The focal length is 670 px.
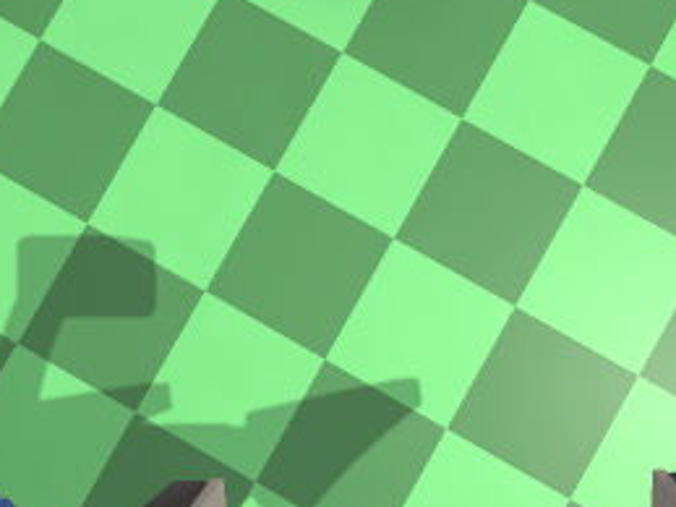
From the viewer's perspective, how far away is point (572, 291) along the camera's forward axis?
8.61 inches

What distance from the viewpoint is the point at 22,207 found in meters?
0.25

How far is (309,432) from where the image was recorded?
227 millimetres

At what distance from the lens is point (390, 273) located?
230mm

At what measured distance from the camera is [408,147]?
9.23 inches

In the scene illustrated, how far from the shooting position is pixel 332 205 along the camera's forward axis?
0.774ft

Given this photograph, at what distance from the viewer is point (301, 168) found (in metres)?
0.24
